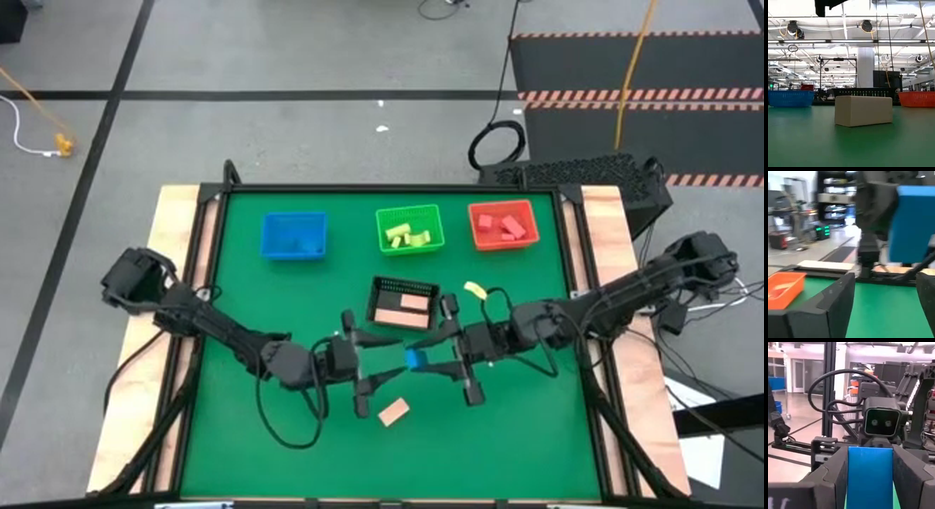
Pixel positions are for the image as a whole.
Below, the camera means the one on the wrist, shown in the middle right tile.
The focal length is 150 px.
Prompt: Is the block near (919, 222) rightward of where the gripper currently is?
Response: Yes

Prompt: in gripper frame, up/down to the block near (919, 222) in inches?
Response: Up 1.6 inches

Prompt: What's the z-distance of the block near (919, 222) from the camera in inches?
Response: 4.2 inches

